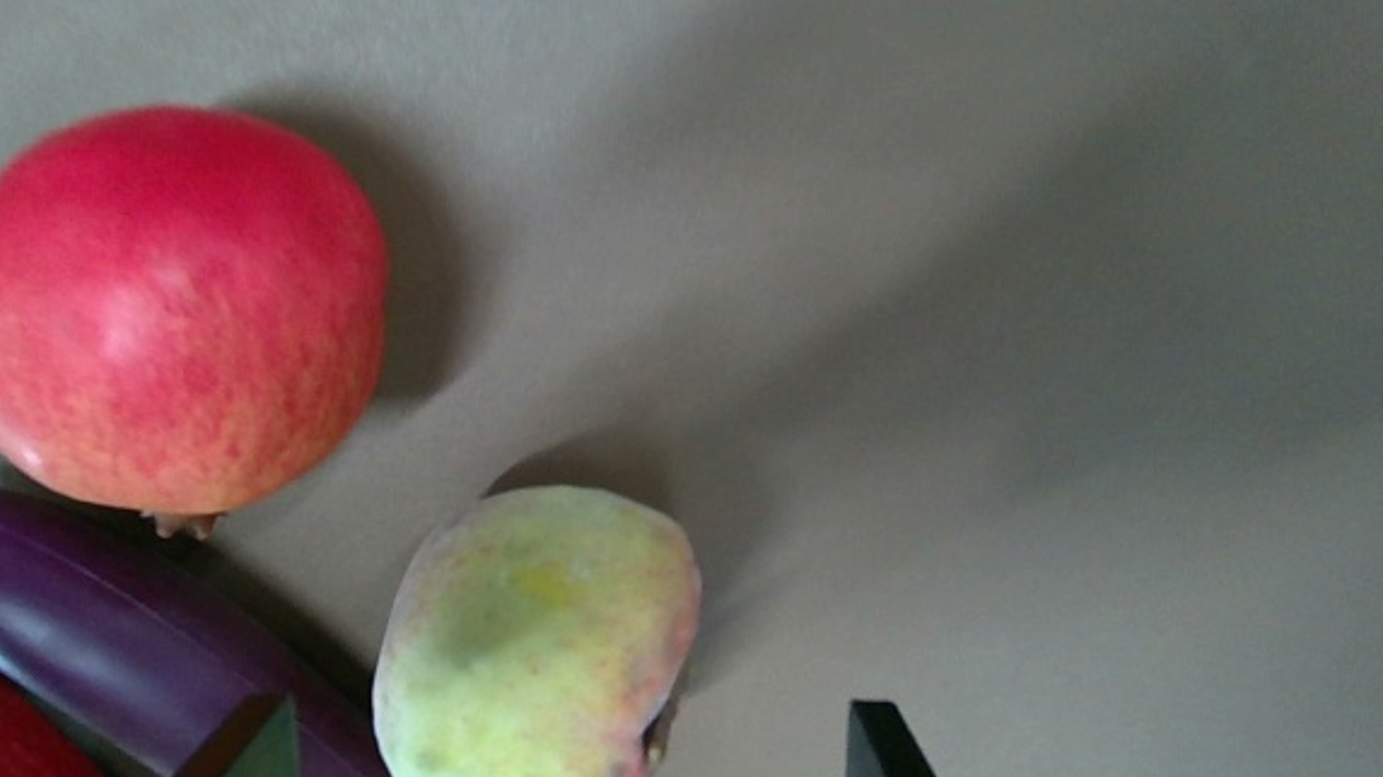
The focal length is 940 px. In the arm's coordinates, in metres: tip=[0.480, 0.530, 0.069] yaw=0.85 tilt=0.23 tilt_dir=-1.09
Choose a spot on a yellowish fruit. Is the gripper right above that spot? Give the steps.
Yellowish fruit: pixel (539, 669)
Where the gripper would land: (594, 659)
Gap right in the picture ≈ -0.010 m
Gap up in the picture ≈ -0.002 m
Picture right, in the arm's axes = (cos(yaw), sin(yaw)) = (cos(0.85), sin(0.85)) = (0.660, 0.751)
Picture up, in the arm's axes = (-sin(yaw), cos(yaw)) = (-0.751, 0.660)
Move = gap right × picture right + gap up × picture up = -0.010 × (0.660, 0.751) + (-0.002) × (-0.751, 0.660) = (-0.005, -0.009) m
New position = tip + move = (0.480, 0.530) + (-0.005, -0.009) = (0.475, 0.521) m
Length of the move = √((-0.005)² + (-0.009)²) = 0.010 m
Lined up (within 0.02 m)? 0.010 < 0.02, so yes
